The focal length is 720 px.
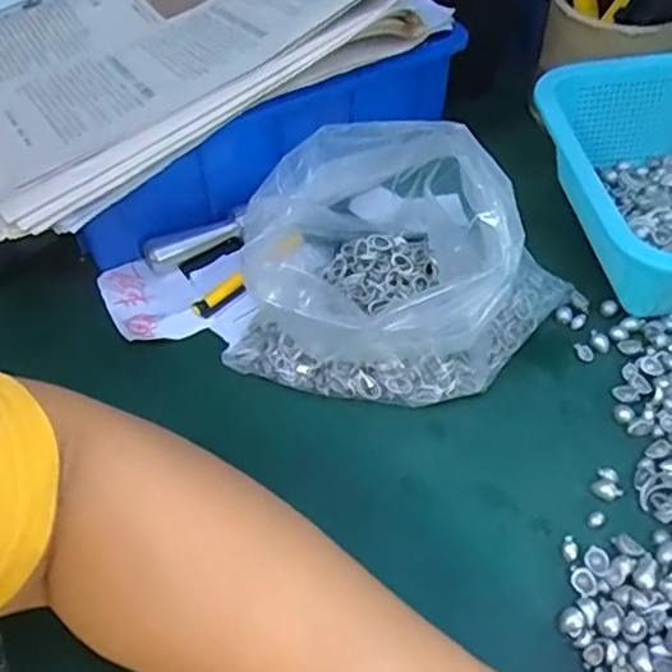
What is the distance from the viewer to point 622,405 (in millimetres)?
380

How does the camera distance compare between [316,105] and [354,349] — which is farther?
[316,105]

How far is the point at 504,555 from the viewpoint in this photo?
33.7cm

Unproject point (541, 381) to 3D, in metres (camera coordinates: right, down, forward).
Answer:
(0.114, 0.025, 0.397)

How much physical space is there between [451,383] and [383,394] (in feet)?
0.120

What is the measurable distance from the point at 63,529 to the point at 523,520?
0.691 feet

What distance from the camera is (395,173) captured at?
41.2 centimetres

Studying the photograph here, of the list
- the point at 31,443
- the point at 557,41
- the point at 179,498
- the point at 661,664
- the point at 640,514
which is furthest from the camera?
the point at 557,41

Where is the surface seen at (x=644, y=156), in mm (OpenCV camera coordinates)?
(212, -123, 493)

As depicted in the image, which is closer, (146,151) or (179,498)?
(179,498)

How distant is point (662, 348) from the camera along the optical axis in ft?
1.300

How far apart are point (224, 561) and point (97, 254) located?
0.294 meters

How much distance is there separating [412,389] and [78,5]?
1.162 feet

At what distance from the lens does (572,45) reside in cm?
49.3

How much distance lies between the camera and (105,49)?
0.462m

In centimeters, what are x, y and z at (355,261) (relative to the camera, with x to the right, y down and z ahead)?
(1.2, -4.4, 42.3)

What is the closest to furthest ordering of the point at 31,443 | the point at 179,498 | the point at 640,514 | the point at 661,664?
the point at 31,443 < the point at 179,498 < the point at 661,664 < the point at 640,514

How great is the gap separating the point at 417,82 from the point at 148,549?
35.4cm

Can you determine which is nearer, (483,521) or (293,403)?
(483,521)

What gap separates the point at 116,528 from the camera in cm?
24.6

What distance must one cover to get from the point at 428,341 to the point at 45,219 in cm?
20.2

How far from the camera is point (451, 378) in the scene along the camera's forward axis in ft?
1.256

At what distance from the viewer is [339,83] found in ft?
1.448
